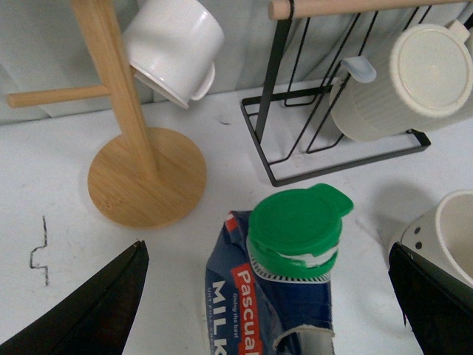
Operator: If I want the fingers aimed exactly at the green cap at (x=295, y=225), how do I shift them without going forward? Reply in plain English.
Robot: The end effector points straight at the green cap at (x=295, y=225) after shifting 1.0 cm to the right and 1.0 cm up.
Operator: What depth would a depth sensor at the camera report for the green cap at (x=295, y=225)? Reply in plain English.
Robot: The distance from the camera to the green cap at (x=295, y=225) comes out to 9.5 cm.
